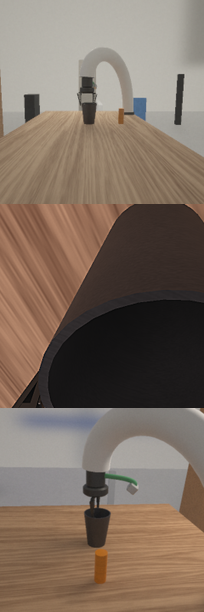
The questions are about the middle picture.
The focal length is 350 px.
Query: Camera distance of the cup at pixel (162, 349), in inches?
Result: 6.8 in
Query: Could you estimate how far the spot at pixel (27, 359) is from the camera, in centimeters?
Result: 26.0 cm
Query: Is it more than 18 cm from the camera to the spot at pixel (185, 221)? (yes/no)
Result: No
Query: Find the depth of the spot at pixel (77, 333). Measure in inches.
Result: 5.6 in
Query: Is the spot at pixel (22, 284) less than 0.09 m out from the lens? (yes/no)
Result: No
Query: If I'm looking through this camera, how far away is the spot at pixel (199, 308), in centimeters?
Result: 18.0 cm
